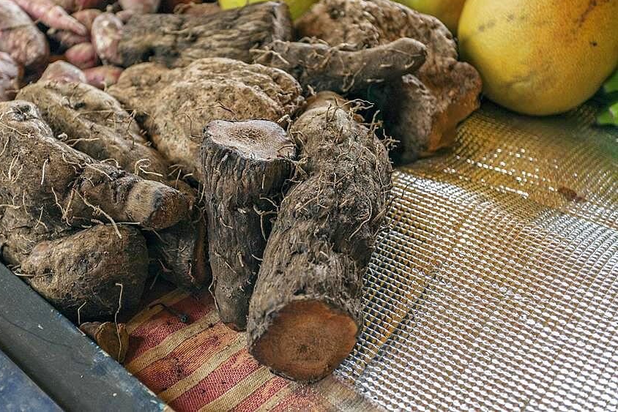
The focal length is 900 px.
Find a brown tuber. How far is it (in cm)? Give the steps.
Location: (319, 246)
Endpoints: (291, 377), (343, 101)
Size in the image = sqrt((343 - 291)**2 + (377 - 101)**2) = 281 px
Actual size ~ 19.0 cm
Depth = focal length * actual size / size in the image = 900 * 19.0 / 281 = 60.9 cm
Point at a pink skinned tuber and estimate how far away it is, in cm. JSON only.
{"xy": [1, 32], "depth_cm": 94.7}
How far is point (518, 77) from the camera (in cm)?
87.2
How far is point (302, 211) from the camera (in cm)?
61.5
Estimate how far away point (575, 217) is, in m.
0.766
